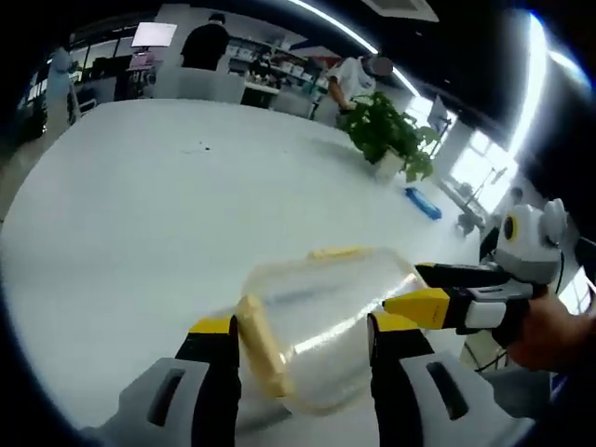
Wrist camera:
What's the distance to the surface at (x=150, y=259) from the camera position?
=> about 15.6 cm
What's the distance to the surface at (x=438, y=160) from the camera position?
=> about 371.9 cm
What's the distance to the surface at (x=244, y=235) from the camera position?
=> about 23.8 cm
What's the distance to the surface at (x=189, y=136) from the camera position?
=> about 38.1 cm
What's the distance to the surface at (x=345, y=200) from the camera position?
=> about 41.8 cm
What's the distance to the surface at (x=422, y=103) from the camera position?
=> about 387.7 cm
